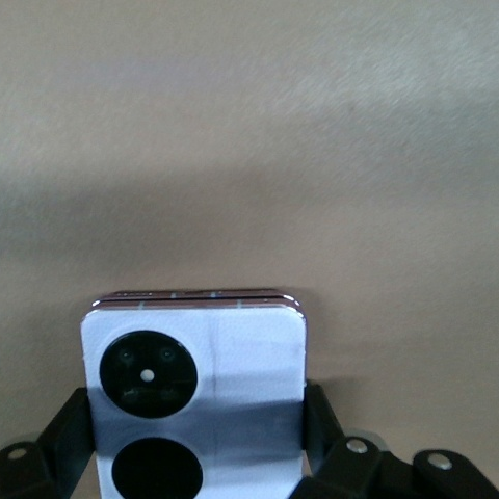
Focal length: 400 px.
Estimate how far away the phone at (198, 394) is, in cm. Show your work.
Physical span ≈ 7.0 cm
Edges: (88, 394), (303, 394)
Apparent span = 303 - 88 = 215 px
Distance = focal length · physical span / apparent span = 400 · 7.0 / 215 = 13.0 cm
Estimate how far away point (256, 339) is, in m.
0.13
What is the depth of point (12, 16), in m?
0.12
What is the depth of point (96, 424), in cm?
13.4
